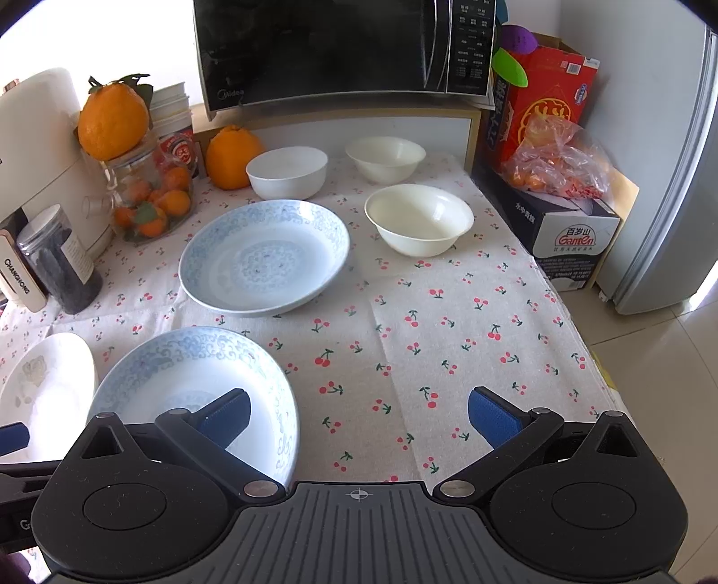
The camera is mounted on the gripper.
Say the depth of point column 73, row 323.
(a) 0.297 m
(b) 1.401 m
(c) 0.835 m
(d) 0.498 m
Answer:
a
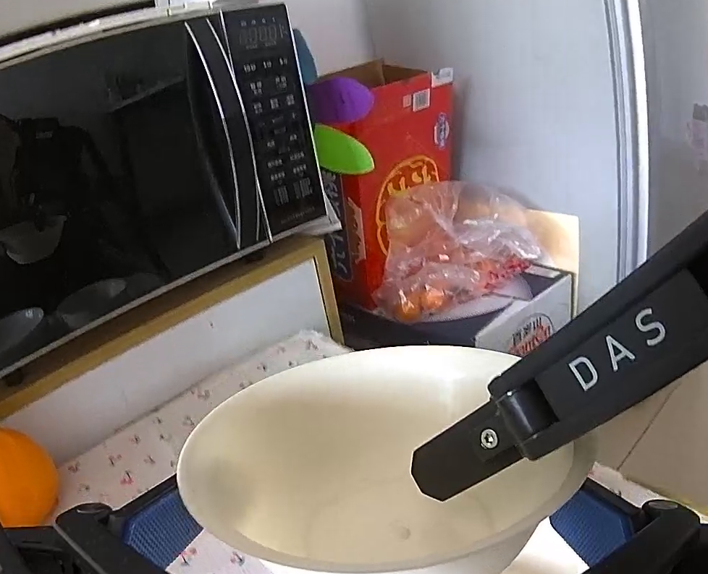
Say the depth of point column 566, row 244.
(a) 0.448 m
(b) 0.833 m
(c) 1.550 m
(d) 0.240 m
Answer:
b
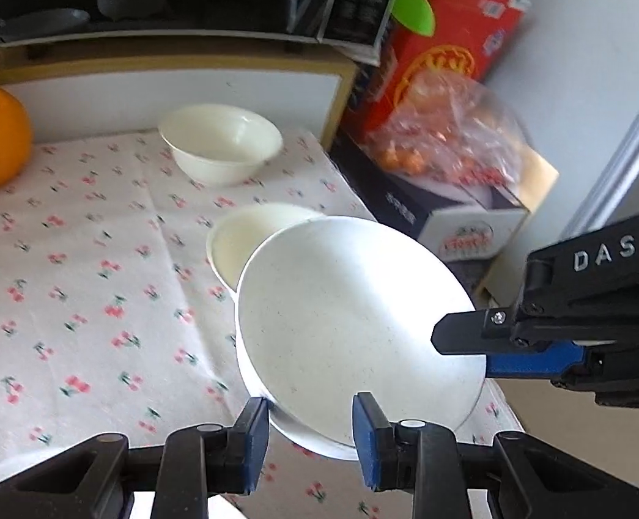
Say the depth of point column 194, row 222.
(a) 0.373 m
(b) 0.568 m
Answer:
a
